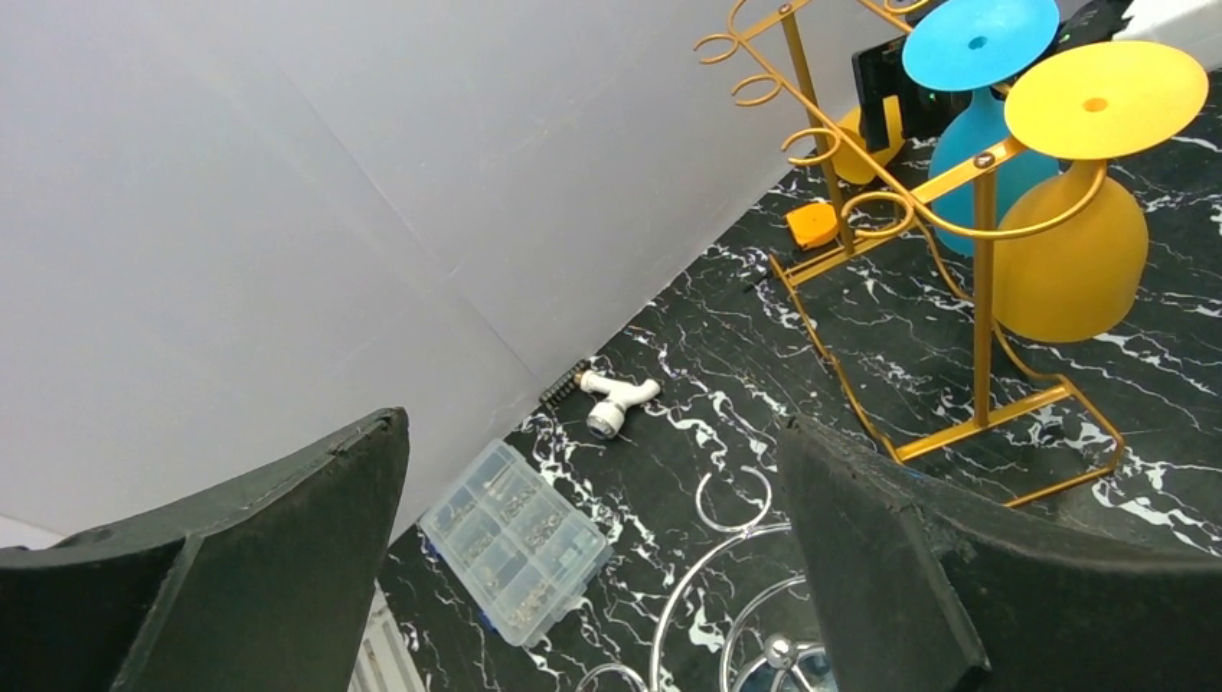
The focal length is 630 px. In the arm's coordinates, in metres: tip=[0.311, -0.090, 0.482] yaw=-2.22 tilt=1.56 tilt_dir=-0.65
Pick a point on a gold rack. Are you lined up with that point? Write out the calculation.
Gold rack: pixel (973, 172)
Where the gripper would land if lowered vertically: below the image
Offset right in the image ≈ 0.154 m
Offset up in the image ≈ 0.189 m
Image right, in the arm's axes = (cos(yaw), sin(yaw)) = (cos(-2.22), sin(-2.22)) = (-0.605, -0.797)
Image up, in the arm's axes = (-sin(yaw), cos(yaw)) = (0.797, -0.605)
Move = offset right * image right + offset up * image up = 0.154 * (-0.605, -0.797) + 0.189 * (0.797, -0.605) = (0.057, -0.237) m
New position = tip + move = (0.311, -0.090) + (0.057, -0.237) = (0.368, -0.327) m
Length of the move = sqrt(0.057^2 + (-0.237)^2) = 0.244 m
Lined up (within 0.02 m)? 0.244 >= 0.02, so no
